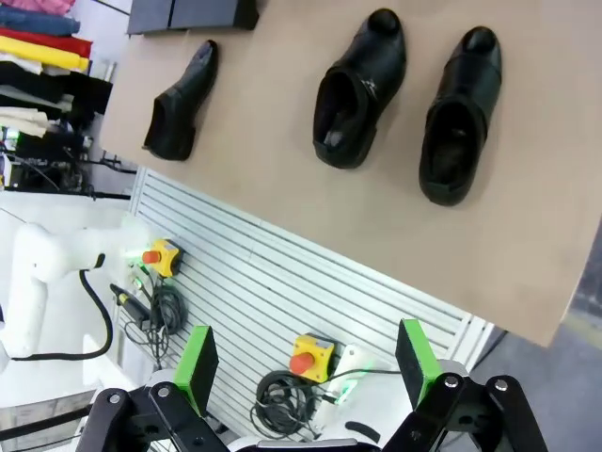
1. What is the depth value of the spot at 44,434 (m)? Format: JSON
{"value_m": 0.738}
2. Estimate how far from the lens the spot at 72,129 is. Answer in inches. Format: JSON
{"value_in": 104.8}
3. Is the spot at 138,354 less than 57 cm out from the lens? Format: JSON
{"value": false}
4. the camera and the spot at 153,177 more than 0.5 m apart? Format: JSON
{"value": true}
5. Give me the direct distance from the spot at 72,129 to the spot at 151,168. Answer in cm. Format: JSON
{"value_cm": 276.5}
